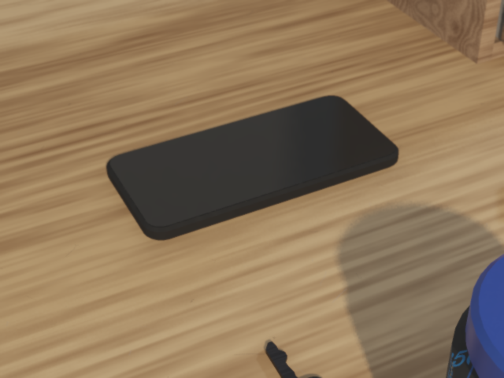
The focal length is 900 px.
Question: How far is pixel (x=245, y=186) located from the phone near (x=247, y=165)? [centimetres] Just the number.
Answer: 1.7

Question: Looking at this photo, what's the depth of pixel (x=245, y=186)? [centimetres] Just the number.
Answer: 44.6

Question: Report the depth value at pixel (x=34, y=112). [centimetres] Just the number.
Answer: 51.8

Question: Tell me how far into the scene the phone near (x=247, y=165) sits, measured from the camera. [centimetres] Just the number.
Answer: 46.0

